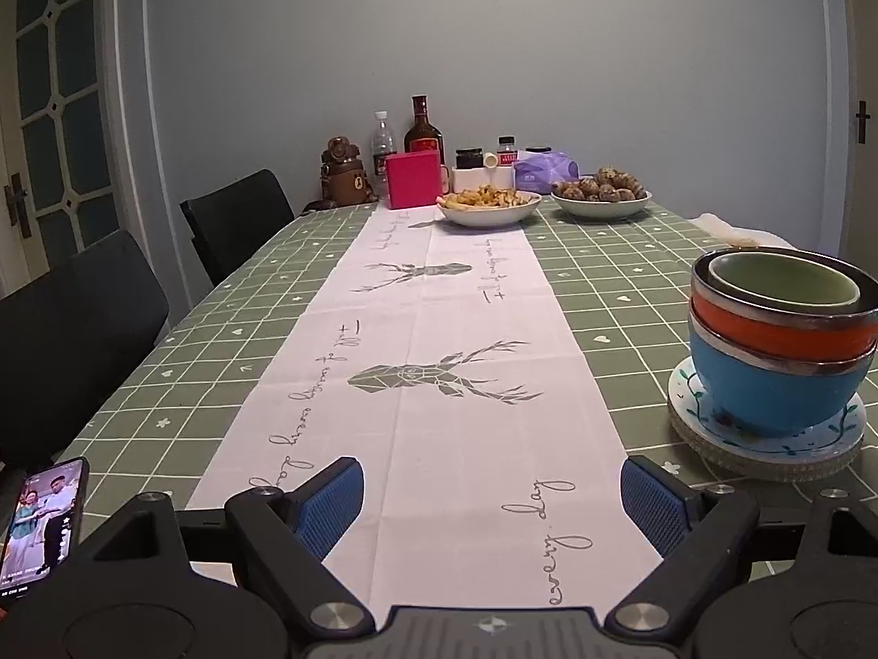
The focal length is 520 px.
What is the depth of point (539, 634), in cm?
5.7
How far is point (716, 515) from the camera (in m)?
0.087
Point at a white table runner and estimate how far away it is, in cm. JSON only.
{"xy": [436, 364], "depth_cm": 45.3}
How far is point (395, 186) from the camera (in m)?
1.090
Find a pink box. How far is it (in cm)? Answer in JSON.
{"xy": [413, 173], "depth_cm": 108.1}
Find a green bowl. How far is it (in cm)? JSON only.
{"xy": [757, 276], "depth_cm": 30.8}
